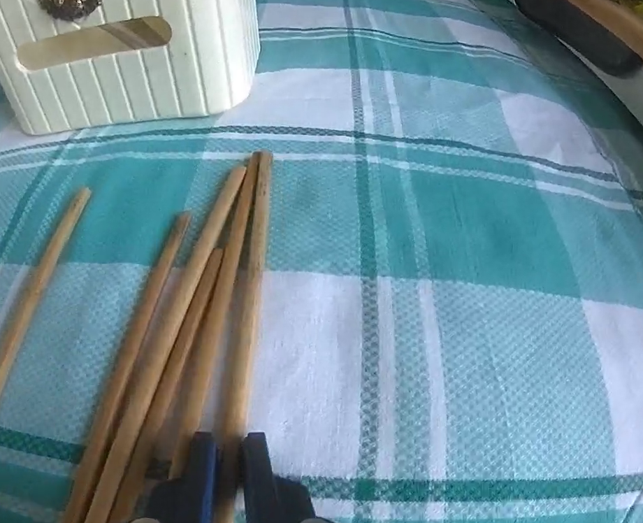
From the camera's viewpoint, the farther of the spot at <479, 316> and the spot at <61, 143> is the spot at <61, 143>.
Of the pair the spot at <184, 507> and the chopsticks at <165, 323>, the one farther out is the chopsticks at <165, 323>.
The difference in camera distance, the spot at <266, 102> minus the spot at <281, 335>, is 101 mm.
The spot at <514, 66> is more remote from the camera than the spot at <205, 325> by 180 mm.
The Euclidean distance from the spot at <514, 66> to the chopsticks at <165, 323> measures 353 mm.
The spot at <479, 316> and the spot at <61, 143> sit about 244 mm from each other.
